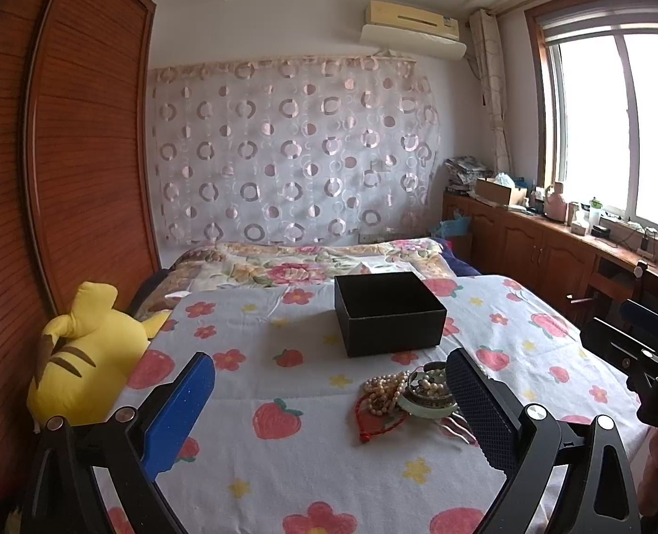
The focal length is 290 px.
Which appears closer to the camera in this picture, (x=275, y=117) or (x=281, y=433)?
(x=281, y=433)

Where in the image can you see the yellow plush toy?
(83, 356)

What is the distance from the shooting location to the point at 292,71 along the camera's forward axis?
178.1 centimetres

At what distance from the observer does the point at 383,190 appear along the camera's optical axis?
2.203 metres

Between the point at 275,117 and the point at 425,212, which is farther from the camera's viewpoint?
the point at 425,212

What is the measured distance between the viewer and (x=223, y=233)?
7.046 feet

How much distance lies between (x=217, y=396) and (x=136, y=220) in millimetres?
1112

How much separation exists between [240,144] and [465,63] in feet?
6.822

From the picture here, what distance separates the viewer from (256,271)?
1.252m

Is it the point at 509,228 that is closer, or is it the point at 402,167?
the point at 509,228

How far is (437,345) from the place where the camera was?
357 millimetres

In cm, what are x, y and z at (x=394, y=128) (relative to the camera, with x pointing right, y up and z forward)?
(51.0, 108.8, 202.8)

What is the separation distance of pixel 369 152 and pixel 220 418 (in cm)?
215.2

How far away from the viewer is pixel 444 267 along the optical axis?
1267 mm

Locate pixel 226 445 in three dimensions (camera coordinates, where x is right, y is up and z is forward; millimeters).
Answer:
(-95, -164, 217)

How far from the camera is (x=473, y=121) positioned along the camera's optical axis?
6.837 feet

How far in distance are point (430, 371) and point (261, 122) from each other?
2085 millimetres

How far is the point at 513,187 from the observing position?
1547 millimetres
